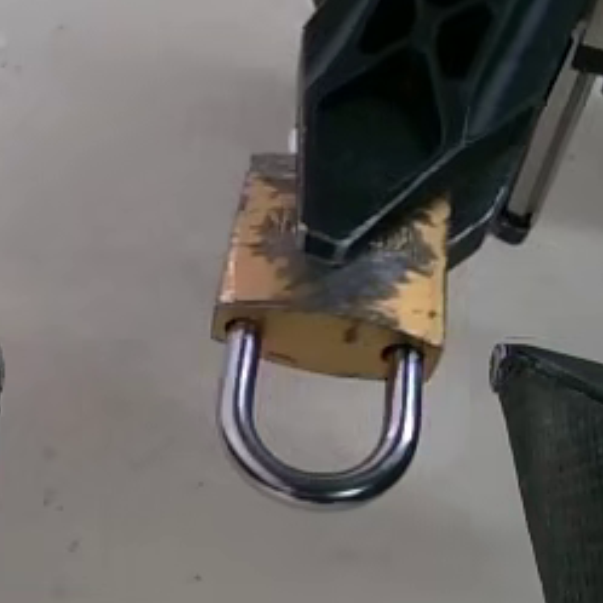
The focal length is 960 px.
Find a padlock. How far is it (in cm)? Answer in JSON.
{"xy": [362, 318], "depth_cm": 10.3}
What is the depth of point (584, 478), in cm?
8.4
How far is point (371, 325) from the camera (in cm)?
10.3
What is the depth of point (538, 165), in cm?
16.2
